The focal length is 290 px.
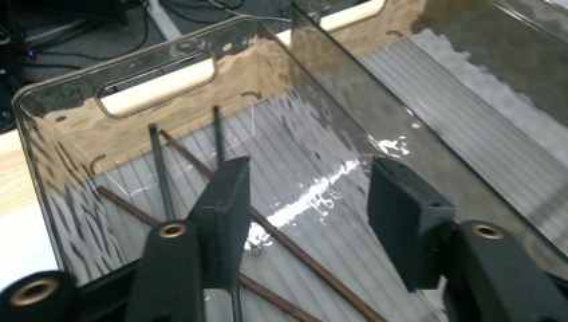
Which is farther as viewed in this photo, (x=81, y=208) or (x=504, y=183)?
(x=504, y=183)

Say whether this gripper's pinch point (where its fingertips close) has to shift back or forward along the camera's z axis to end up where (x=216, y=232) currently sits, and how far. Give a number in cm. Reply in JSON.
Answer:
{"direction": "back", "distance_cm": 4.1}

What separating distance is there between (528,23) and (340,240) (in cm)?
23.1

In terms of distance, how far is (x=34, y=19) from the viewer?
1.233m

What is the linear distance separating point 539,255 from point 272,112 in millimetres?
195

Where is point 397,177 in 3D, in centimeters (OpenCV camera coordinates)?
(3.3, 0.5, 8.5)

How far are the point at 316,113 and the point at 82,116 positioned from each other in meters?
0.156

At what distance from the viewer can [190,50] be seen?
7.84 inches

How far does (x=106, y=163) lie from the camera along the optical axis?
0.727ft

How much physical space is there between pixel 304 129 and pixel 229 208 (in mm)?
150

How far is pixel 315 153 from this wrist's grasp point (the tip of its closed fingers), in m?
0.108

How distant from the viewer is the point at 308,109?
7.85 inches

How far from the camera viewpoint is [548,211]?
223 mm

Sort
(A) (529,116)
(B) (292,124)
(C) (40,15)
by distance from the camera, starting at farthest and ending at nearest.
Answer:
(C) (40,15)
(A) (529,116)
(B) (292,124)

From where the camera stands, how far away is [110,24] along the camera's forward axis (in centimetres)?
130.8

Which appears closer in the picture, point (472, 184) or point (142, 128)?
point (472, 184)

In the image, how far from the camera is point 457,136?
0.255 meters

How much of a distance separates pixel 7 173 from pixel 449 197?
0.315m

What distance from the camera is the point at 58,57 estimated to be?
1195mm

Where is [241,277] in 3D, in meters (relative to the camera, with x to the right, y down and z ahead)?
(-0.027, 0.073, 0.183)

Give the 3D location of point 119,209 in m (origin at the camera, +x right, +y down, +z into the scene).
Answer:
(-0.116, 0.034, 0.204)

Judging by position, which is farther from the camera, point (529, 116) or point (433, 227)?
point (529, 116)

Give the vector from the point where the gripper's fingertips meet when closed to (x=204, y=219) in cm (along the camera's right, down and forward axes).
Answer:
(-2.9, 0.7, -4.1)

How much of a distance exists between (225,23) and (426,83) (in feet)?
0.659

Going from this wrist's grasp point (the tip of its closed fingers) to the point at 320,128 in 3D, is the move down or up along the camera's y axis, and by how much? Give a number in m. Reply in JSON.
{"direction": "up", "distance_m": 0.030}

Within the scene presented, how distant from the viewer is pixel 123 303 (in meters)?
0.061

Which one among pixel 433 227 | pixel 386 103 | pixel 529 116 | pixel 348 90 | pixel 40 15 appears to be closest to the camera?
pixel 433 227
